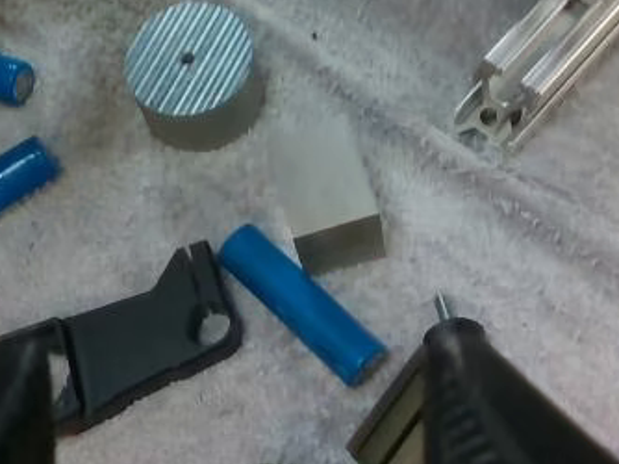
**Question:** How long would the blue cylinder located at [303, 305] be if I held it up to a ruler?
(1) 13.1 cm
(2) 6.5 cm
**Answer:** (2)

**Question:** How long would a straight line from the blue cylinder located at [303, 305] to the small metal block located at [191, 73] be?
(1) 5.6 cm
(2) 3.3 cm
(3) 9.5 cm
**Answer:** (3)

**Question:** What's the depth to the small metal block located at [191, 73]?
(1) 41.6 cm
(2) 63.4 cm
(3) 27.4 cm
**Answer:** (1)

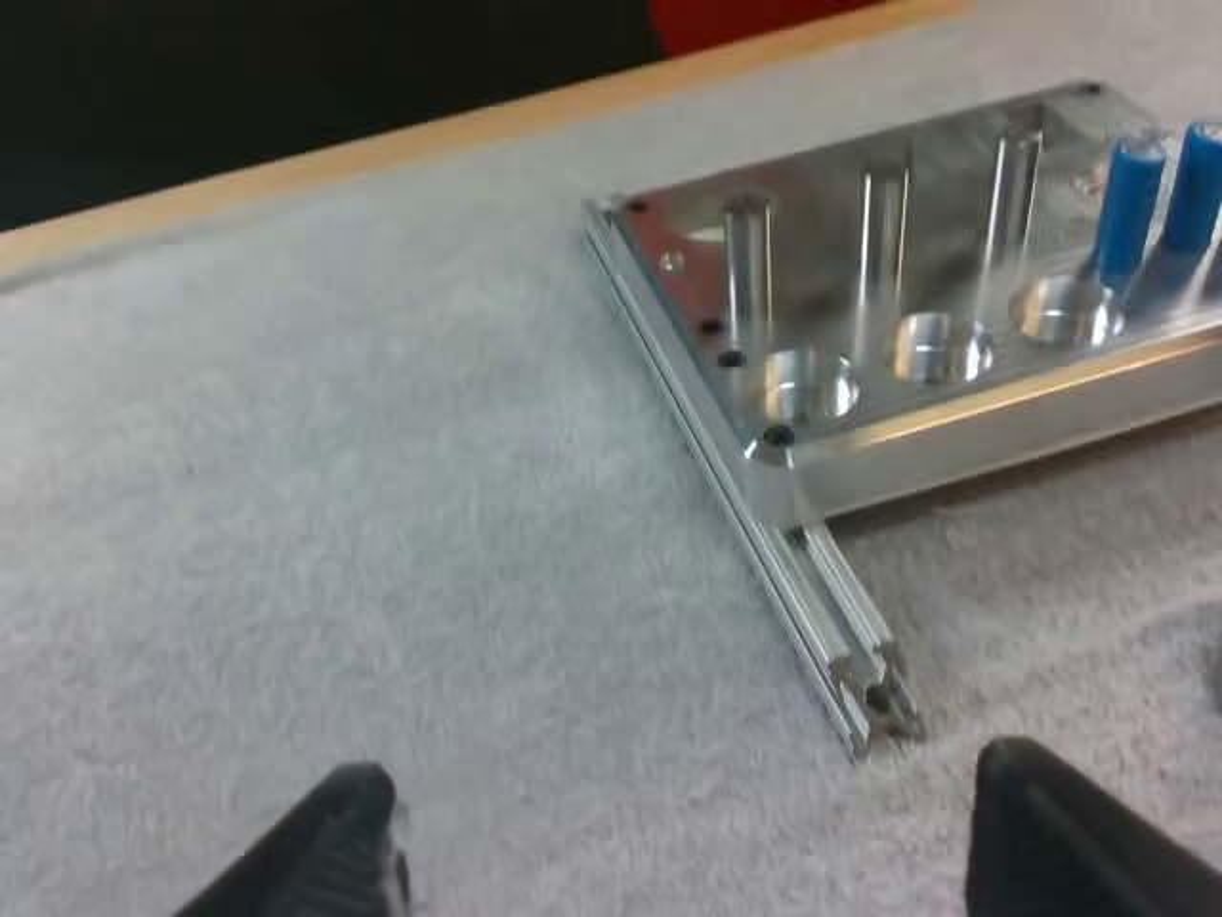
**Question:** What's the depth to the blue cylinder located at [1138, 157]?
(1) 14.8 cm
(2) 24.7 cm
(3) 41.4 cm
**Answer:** (3)

